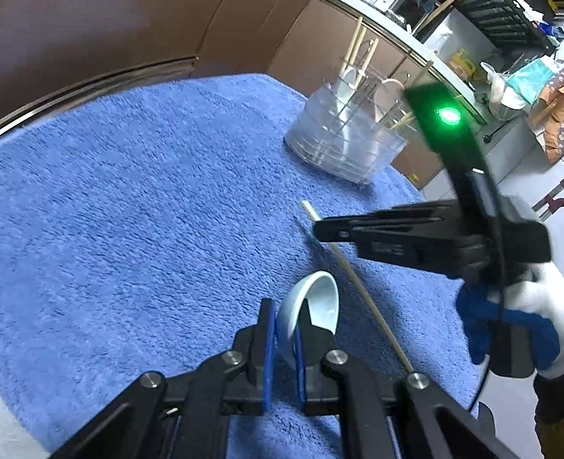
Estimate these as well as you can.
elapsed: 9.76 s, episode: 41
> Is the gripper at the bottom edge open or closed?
Slightly open
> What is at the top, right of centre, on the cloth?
It is a clear plastic container with thin sticks standing in it.
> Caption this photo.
A robot's wrist camera looks over a table where a second gripper is at work in a cluttered room.
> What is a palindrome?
A palindrome is a word or phrase that reads the same forwards and backwards.
> Work out how far the blue towel at (115,213) is from the surface at (245,371). In centimetres, please.
14.8
> Okay, how far behind the blue towel at (115,213) does the surface at (187,56) sit? In centimetres, please.
30.4
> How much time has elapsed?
9.76 s
> Distance of the surface at (274,259) from the lens? In centimetres, please.
21.0
